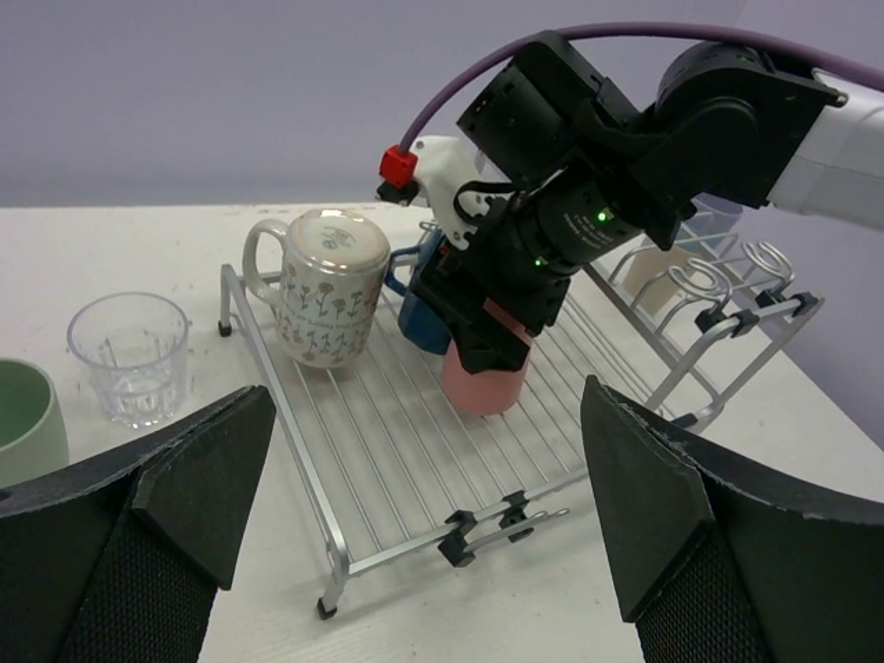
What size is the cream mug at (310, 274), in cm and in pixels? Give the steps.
Physical size ~ 13.4 cm
Edges: (288, 356), (328, 211)
Apparent size = sqrt((328 - 288)**2 + (356 - 211)**2) = 150 px
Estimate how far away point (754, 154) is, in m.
0.238
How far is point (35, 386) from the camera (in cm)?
36.1
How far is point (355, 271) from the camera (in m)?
0.423
